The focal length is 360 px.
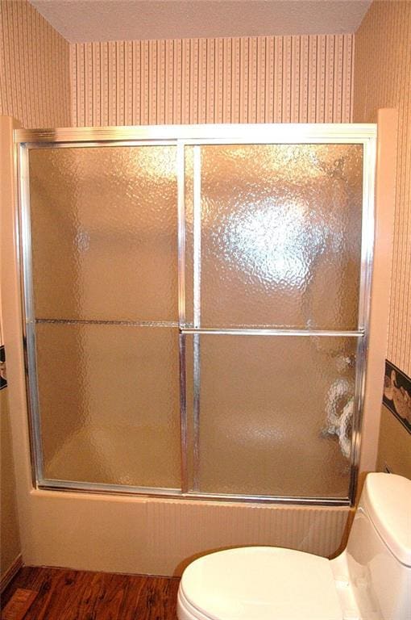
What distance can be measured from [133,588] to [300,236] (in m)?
1.60

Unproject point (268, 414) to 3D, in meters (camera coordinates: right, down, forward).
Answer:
(0.27, 0.45, 1.56)

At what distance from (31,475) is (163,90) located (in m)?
2.05

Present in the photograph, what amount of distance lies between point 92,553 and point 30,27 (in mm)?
2372

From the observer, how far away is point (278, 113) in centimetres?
199

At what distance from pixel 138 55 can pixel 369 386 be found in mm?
2054

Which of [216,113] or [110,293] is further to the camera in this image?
[216,113]

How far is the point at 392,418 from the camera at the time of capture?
137 cm

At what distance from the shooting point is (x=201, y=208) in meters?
1.45

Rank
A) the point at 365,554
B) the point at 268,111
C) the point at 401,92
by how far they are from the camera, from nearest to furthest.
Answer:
the point at 365,554
the point at 401,92
the point at 268,111

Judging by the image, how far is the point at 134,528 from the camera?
156 cm

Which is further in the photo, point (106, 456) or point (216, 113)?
point (216, 113)

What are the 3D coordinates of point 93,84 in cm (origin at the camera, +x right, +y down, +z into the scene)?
(-64, -128, 205)

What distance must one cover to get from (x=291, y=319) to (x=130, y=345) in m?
0.69

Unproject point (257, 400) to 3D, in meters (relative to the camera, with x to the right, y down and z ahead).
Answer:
(0.22, 0.39, 1.55)

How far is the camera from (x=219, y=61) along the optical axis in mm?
1947

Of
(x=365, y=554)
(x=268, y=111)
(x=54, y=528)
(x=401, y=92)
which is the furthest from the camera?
(x=268, y=111)

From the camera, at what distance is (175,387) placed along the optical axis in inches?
61.6

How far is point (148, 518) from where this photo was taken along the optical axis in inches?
61.3

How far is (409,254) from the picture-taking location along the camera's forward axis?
125 centimetres

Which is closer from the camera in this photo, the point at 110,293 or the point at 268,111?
the point at 110,293

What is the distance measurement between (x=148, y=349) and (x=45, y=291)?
508mm

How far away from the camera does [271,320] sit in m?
1.49
